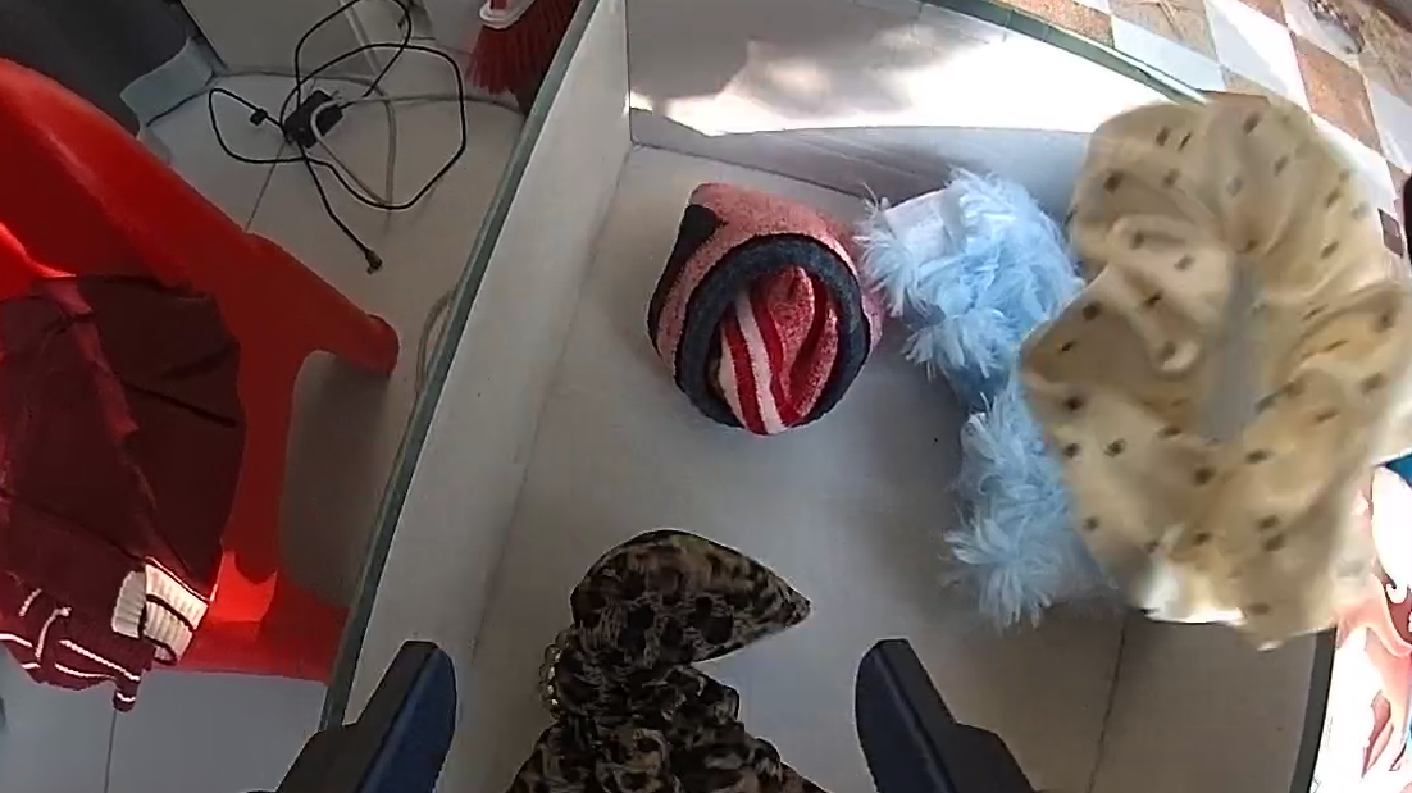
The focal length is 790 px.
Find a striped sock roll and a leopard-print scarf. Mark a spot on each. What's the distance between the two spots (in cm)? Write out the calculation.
Striped sock roll: at (766, 308), depth ≈ 20.2 cm
Leopard-print scarf: at (661, 724), depth ≈ 18.0 cm
Gap across the image ≈ 10.6 cm
Depth gap = 20.2 − 18.0 = 2.2 cm
Distance = √(gap across the image² + depth gap²) = √(10.6² + 2.2²) = 10.8 cm
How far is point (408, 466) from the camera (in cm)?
13.6
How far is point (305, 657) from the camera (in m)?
0.650
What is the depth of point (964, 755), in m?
0.082
